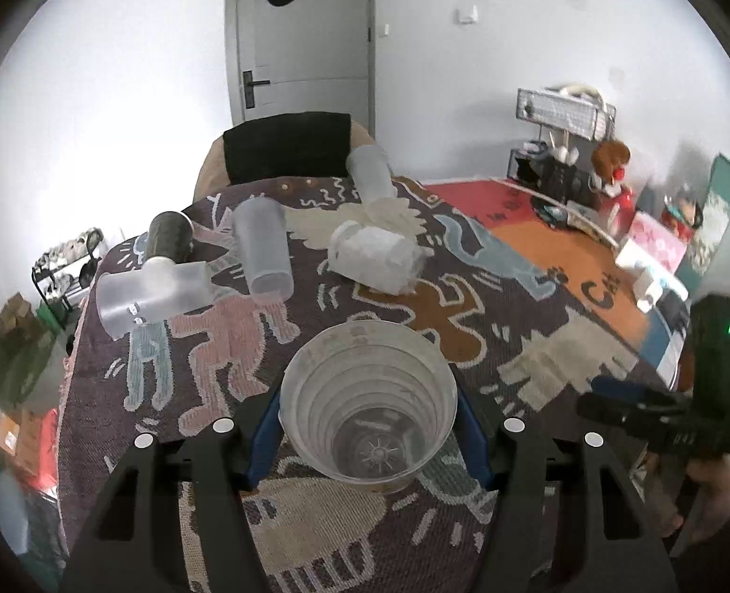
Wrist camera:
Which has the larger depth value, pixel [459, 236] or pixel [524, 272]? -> pixel [459, 236]
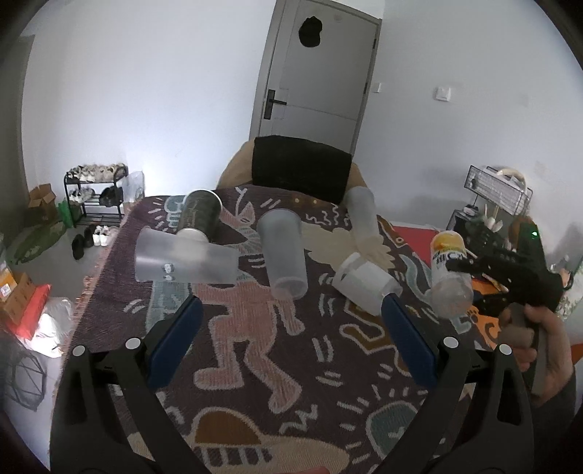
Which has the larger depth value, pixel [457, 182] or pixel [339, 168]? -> pixel [457, 182]
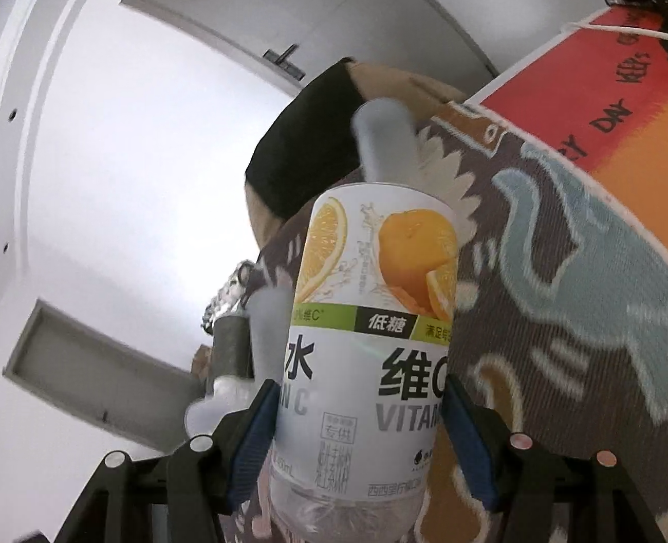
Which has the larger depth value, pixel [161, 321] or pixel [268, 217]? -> pixel [161, 321]
